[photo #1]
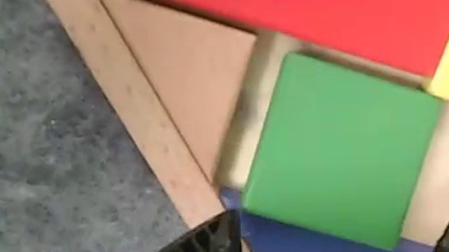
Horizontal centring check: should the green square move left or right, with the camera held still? left
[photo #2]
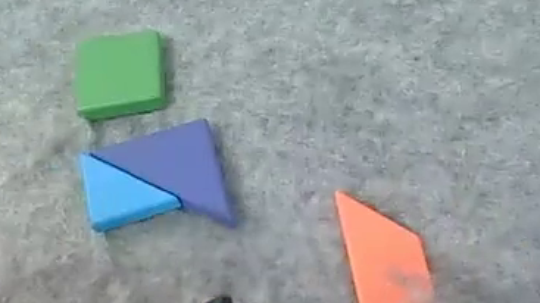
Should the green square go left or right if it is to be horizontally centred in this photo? right
